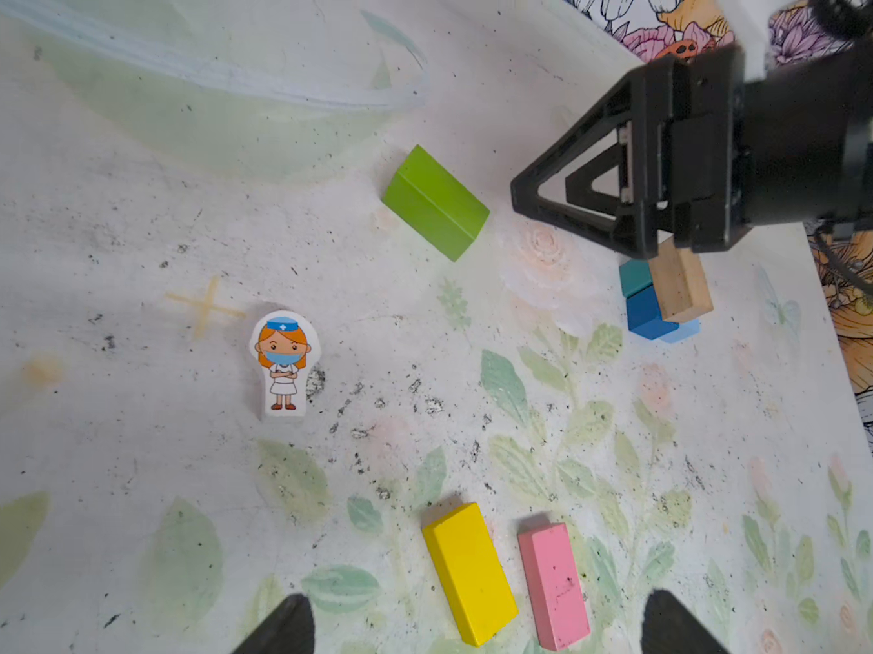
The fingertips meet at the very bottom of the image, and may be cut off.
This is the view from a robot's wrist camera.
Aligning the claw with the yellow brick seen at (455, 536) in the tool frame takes 0.5 inches to the left and 3.4 inches down.
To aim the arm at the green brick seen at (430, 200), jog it 1.1 inches to the left and 2.2 inches up.
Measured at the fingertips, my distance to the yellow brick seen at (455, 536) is 5.5 inches.
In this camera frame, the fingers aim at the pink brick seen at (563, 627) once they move down.
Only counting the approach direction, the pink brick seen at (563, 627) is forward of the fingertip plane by 3.9 inches.
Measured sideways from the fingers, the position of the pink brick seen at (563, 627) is 1.9 inches to the right.
